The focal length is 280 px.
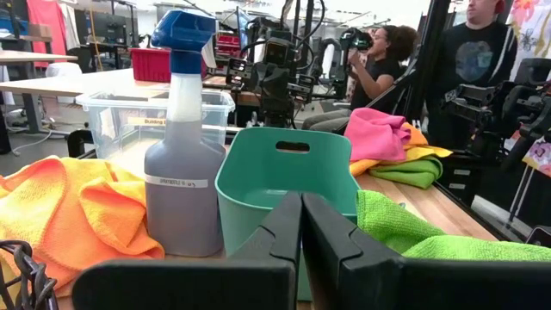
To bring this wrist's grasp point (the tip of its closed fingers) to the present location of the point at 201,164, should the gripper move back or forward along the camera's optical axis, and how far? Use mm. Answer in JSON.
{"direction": "forward", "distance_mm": 197}

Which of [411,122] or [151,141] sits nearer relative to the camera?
[151,141]

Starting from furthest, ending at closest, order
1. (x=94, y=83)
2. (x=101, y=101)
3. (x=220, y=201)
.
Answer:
1. (x=94, y=83)
2. (x=101, y=101)
3. (x=220, y=201)

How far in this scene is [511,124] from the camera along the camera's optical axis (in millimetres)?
713

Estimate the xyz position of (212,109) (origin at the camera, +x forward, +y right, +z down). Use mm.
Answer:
(478, -112, -82)

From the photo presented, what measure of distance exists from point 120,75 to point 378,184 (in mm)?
2184

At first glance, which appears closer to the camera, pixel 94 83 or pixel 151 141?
pixel 151 141

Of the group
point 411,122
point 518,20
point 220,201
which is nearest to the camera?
point 220,201

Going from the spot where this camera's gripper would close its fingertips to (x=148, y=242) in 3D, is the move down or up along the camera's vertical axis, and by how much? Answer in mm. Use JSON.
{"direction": "down", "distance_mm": 83}

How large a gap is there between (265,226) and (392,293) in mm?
39

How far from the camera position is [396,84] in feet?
2.371

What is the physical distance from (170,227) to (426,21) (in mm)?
728

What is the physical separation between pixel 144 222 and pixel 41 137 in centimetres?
378.0

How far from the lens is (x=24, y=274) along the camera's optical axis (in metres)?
0.166

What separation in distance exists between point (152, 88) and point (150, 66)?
0.364 meters

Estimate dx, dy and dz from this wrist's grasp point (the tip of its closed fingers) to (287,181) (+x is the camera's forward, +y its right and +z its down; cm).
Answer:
(40.3, 0.8, 2.5)

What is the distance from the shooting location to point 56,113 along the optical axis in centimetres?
337.5

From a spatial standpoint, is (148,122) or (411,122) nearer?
(148,122)

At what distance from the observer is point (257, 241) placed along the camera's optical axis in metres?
0.066

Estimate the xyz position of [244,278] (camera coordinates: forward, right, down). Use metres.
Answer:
(0.035, -0.004, 0.015)

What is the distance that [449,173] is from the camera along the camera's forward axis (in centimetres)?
78.2

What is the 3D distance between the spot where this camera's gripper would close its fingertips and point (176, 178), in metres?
0.227

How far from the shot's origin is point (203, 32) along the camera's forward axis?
11.81 inches

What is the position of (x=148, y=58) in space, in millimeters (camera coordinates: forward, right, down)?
(1906, -886, -677)

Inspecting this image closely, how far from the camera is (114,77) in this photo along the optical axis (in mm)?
1966

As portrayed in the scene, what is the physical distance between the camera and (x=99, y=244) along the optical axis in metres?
0.314

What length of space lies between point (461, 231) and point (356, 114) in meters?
0.360
